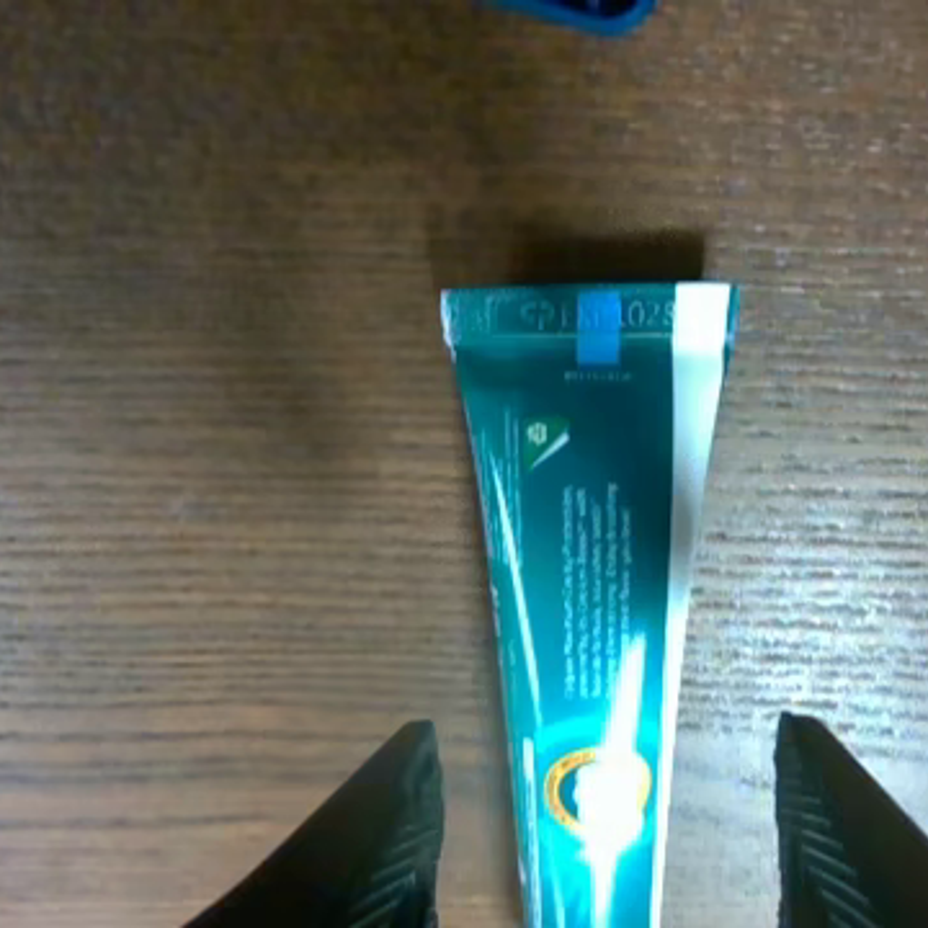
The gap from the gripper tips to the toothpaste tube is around 47 millimeters.
